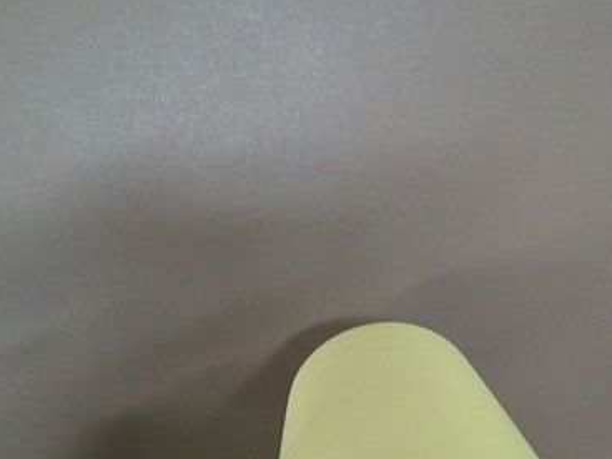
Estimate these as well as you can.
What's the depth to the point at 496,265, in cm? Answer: 21.5cm
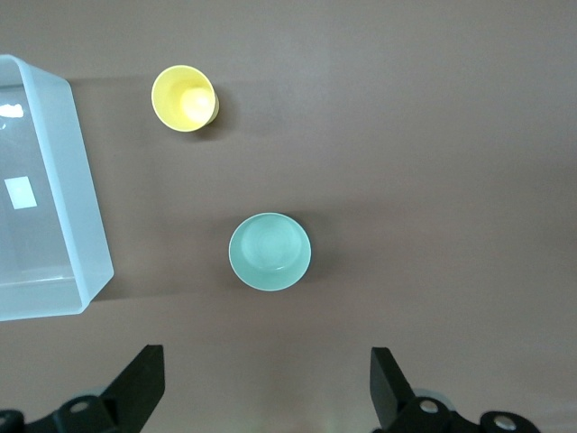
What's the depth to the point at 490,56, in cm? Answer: 48.3cm
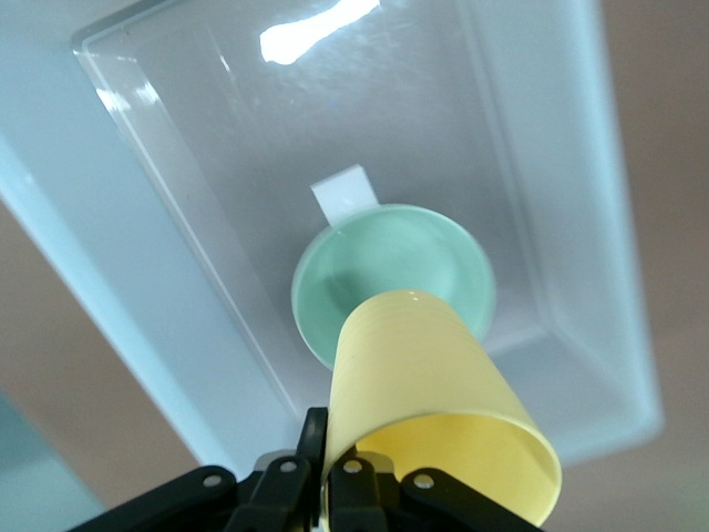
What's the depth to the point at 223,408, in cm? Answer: 26.5cm
